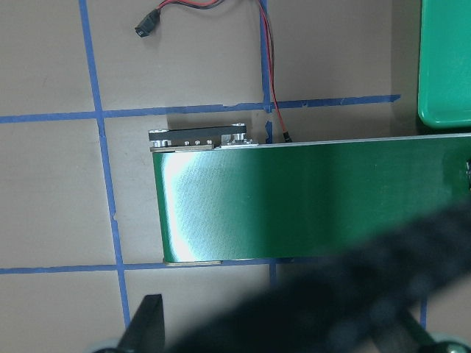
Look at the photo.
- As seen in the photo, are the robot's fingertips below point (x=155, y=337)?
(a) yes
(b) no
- (b)
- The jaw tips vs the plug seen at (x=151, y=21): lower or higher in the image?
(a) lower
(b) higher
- (a)
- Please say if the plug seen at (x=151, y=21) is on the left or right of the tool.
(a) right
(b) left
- (b)
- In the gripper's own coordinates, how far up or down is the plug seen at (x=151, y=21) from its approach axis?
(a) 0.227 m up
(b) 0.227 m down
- (a)
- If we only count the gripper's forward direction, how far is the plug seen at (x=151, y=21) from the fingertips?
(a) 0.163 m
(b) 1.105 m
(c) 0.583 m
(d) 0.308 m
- (d)
